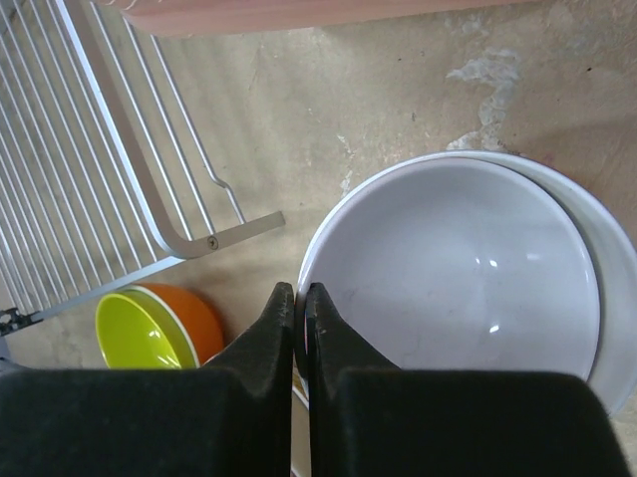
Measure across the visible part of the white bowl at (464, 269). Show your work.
Physical size ~ 9.1 cm
Edges: (305, 256), (593, 272)
Size in pixels = sqrt((593 - 305)**2 + (272 - 256)**2) = 288 px
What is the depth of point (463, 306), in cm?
16.1
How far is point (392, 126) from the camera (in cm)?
24.0
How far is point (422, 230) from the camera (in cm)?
15.3
